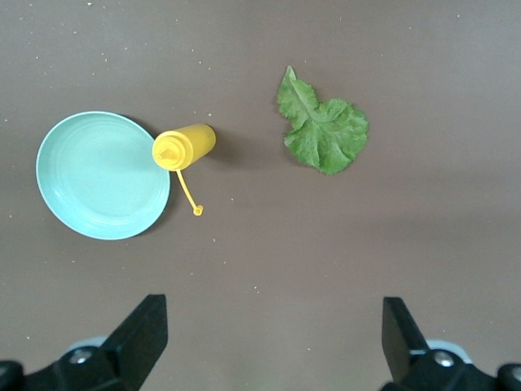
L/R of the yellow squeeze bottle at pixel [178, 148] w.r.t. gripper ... left
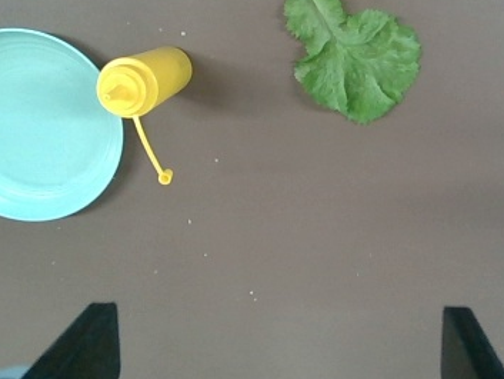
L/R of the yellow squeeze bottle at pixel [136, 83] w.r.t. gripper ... left
